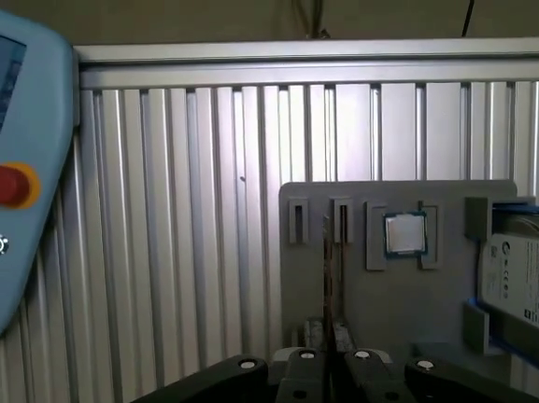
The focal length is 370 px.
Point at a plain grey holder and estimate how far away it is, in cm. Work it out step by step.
Location: (402, 300)
Edge pixels: (397, 182), (399, 344)
Apparent size = √((399 − 397)² + (344 − 182)²) = 162 px
Physical size ≈ 14.3 cm
Depth = focal length × physical size ÷ apparent size = 370 × 14.3 ÷ 162 = 32.7 cm
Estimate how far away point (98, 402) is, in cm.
33.3
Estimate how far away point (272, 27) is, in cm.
107.2
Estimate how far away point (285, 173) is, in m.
0.320
